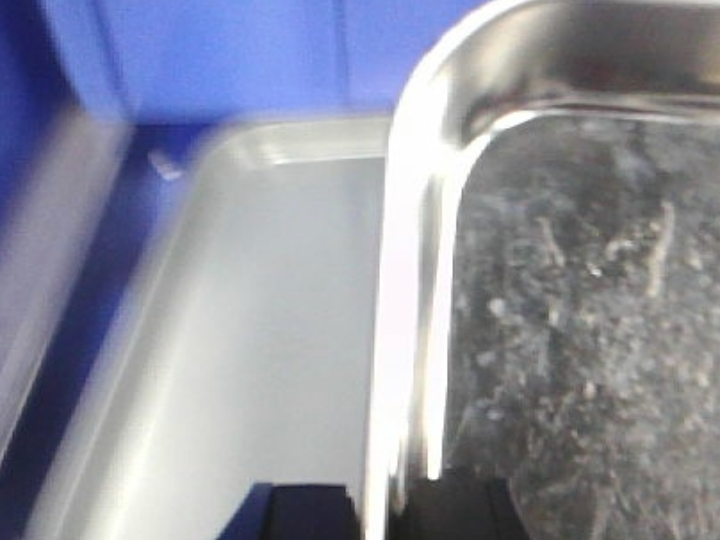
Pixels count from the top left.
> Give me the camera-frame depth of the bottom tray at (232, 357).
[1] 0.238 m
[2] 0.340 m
[2]
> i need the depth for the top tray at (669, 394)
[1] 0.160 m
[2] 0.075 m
[1]
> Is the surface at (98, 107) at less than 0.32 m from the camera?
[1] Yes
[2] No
[2]
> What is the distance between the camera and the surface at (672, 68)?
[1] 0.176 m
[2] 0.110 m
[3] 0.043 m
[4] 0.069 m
[1]
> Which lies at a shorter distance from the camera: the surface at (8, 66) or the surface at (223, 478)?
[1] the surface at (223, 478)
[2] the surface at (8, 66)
[1]
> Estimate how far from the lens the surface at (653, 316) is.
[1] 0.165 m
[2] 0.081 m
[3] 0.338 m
[1]
